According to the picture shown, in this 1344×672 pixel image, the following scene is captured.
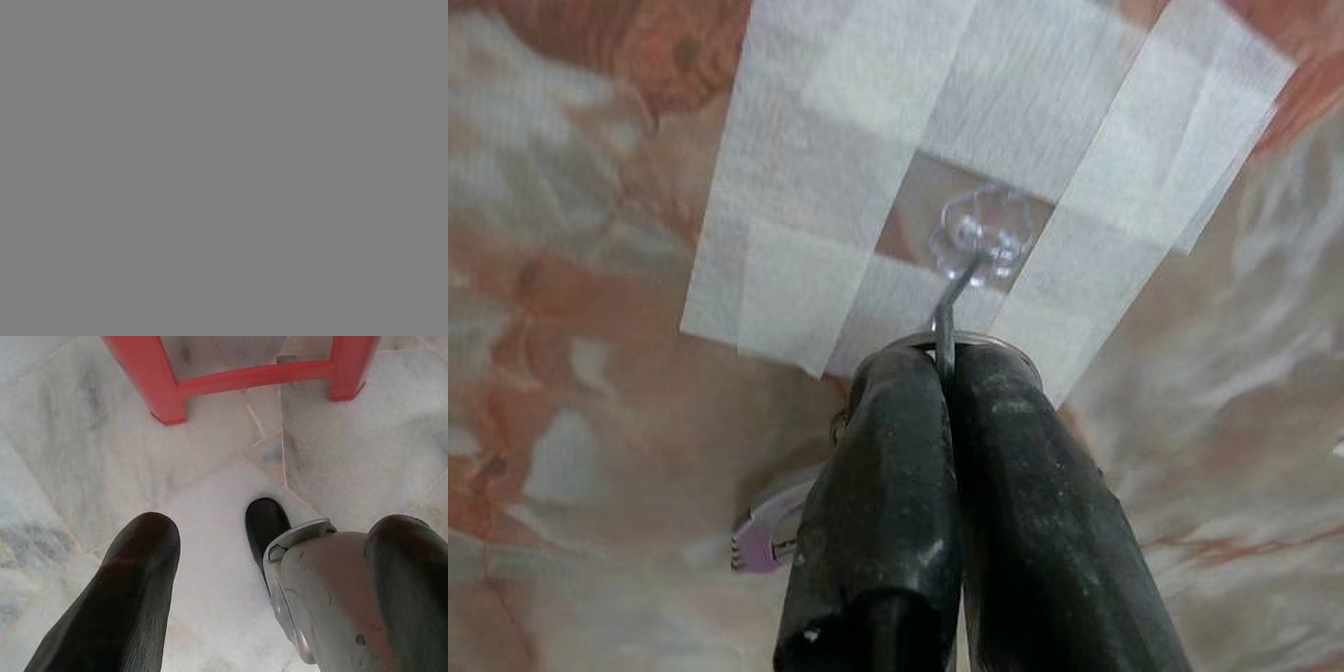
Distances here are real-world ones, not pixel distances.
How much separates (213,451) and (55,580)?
1.156ft

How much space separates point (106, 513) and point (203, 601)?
0.720ft

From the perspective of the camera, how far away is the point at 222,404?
62.8cm

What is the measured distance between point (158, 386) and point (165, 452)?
0.170 m

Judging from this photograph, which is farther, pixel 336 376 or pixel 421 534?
pixel 336 376

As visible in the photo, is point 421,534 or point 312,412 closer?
point 421,534

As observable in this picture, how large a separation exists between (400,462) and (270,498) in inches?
8.61

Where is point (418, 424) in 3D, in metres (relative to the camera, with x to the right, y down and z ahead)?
(0.314, -0.129, 0.601)

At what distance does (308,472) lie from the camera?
2.022 feet

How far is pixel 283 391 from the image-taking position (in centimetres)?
61.9

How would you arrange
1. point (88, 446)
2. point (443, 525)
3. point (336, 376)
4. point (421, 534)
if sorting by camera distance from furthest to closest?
point (88, 446)
point (443, 525)
point (336, 376)
point (421, 534)

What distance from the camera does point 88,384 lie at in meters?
0.652

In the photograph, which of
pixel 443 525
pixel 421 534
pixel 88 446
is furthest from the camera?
pixel 88 446

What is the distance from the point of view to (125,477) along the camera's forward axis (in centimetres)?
64.6

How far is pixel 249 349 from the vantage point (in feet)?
2.042

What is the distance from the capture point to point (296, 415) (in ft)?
2.026

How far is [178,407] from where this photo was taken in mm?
562

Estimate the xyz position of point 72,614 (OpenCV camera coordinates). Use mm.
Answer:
(-25, 18, 64)

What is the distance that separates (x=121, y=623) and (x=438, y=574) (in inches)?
2.32

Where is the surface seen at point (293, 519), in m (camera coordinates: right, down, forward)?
(0.115, 0.026, 0.618)

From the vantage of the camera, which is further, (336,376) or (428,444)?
(428,444)

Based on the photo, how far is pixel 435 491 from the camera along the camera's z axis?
1.962ft

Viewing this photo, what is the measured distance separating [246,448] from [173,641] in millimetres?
346
